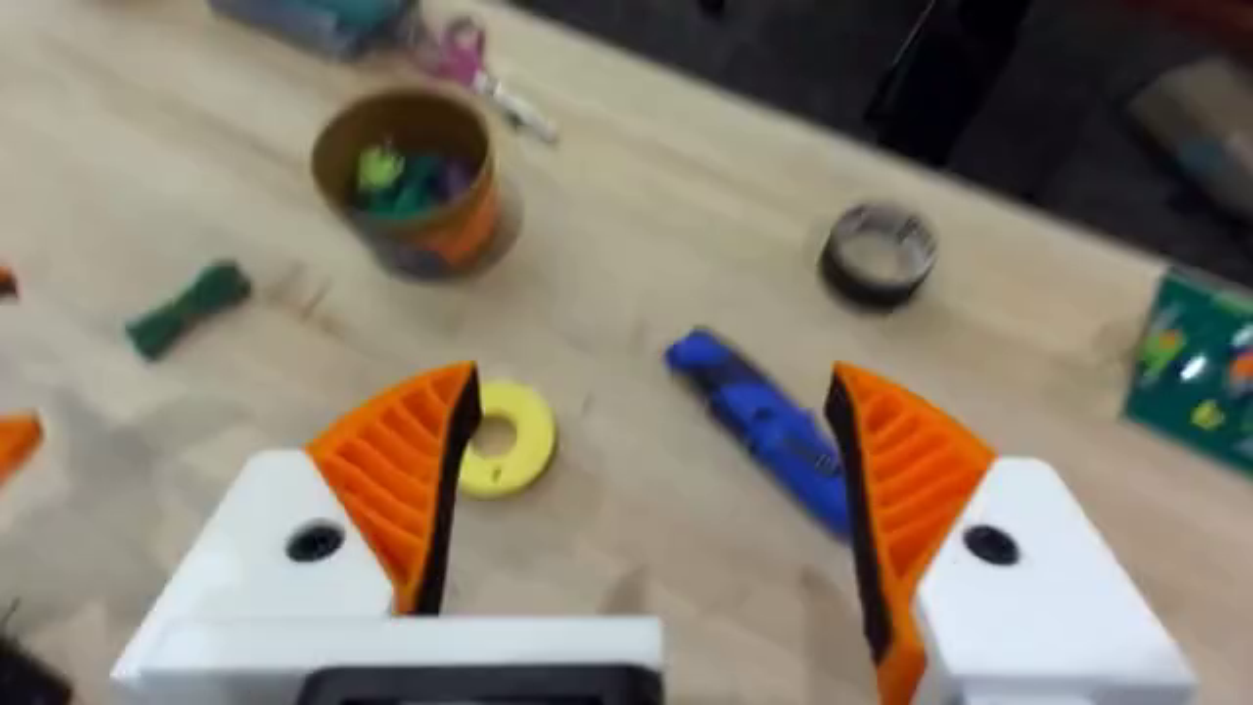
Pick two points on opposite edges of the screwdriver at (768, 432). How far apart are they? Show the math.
True span ~ 5.0 cm
Edge pixels: (750, 451), (798, 403)
Apparent span = sqrt((798 - 750)**2 + (451 - 403)**2) = 68 px
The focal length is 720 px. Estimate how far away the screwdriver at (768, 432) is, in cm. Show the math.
Depth = focal length * true span / apparent span = 720 * 5.0 / 68 = 52.9 cm
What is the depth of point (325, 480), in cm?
13.4
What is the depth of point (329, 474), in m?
0.14
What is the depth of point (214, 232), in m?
0.63
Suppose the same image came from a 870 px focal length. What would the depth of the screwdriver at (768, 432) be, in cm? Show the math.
Depth = focal length * true span / apparent span = 870 * 5.0 / 68 = 64.0 cm
